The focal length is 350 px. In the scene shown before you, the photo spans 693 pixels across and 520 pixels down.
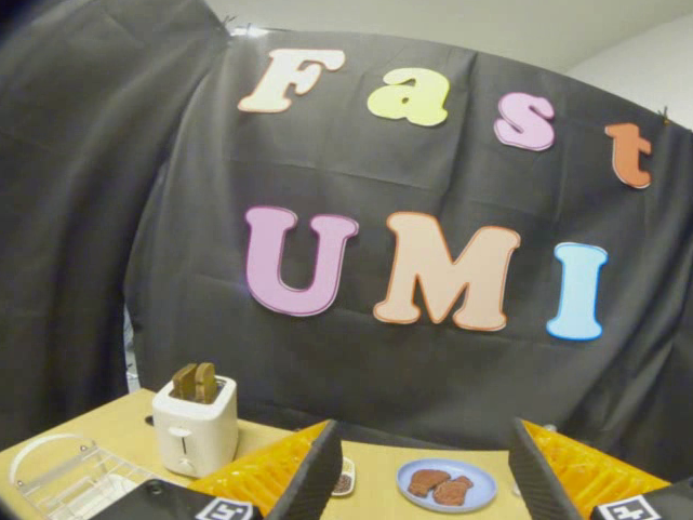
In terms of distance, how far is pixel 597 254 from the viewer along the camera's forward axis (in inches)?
30.44

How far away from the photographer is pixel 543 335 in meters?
0.775

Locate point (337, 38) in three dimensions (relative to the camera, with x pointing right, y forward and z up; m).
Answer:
(-0.095, 1.023, 0.894)

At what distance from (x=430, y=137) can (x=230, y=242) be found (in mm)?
631

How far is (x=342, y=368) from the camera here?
2.821 ft

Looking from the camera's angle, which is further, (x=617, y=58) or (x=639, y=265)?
(x=617, y=58)

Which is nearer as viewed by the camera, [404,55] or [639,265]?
[639,265]

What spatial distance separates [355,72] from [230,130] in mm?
429

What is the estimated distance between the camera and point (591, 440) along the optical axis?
696 millimetres

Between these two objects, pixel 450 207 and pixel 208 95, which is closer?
pixel 450 207

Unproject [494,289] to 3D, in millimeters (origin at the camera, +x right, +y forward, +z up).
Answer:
(361, 812, -80)

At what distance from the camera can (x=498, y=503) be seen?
47.1 centimetres

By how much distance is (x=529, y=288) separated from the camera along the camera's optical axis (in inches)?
31.58

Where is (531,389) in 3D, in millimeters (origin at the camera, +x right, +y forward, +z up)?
(458, 756, -382)

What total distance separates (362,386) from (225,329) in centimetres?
41.1

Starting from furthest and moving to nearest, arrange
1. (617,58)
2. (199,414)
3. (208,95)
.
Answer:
(617,58) > (208,95) > (199,414)

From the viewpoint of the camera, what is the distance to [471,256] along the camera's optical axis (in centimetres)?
83.2

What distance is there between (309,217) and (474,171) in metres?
0.452

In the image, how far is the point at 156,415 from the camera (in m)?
0.490

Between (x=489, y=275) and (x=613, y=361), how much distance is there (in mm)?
458

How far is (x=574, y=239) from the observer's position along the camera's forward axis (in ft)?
2.633

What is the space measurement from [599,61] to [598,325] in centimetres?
196.7

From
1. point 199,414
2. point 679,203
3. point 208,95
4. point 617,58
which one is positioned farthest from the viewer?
point 617,58
